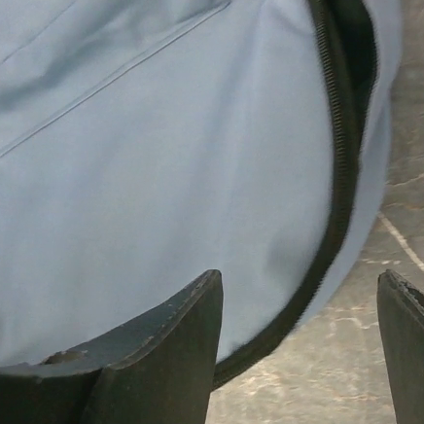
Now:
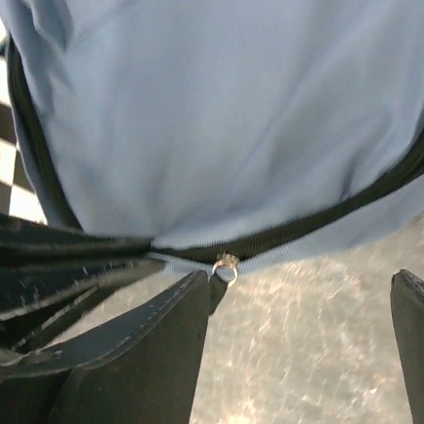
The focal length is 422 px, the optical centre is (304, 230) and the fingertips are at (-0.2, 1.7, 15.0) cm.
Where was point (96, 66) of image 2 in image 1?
[0, 191]
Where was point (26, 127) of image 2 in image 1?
out of view
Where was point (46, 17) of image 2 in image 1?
out of view
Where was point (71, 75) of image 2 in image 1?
out of view
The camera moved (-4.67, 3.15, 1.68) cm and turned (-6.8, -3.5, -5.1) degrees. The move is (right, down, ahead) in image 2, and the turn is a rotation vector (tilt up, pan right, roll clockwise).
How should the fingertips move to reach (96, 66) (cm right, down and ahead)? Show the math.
In image 1: (0, 191)
Lens distortion: small
Corrected for the turn = (0, 191) rotated by (6.8, 3.5, 5.1) degrees = (38, 117)
Disparity in x = 38 - 96 = -58 px
Pixels from centre = 38 - 304 = -266 px
Depth = (focal length * move right - pixels from centre * move ahead) / disparity = (422 * (-4.67) - (-266) * 1.68) / (-58) = (-1970.74 - (-446.88)) / (-58) = -1523.86 / (-58) = 26.3 cm
Right of the camera = (x - centre x) * depth / focal length = (96 - 304) * 26.3 / 422 = -13.0 cm
Down from the camera = (y - centre y) * depth / focal length = (66 - 230) * 26.3 / 422 = -10.2 cm
From the fingertips = (right, down, depth) - fingertips = (-13.0, -10.2, 26.3) - (-0.2, 1.7, 15.0) = (-12.8, -11.9, 11.3) cm
Would closing now pinch that exact spot? no
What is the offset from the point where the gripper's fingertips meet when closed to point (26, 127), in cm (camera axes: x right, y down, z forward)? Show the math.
In image 1: out of view, so can't triangulate
Depth by eye ~ 27.3 cm
Right of the camera ~ -18.2 cm
Down from the camera ~ -6.7 cm
From the fingertips = (right, down, depth) - fingertips = (-18.2, -6.7, 27.3) - (-0.2, 1.7, 15.0) = (-18.0, -8.4, 12.3) cm
Would closing now pinch that exact spot? no
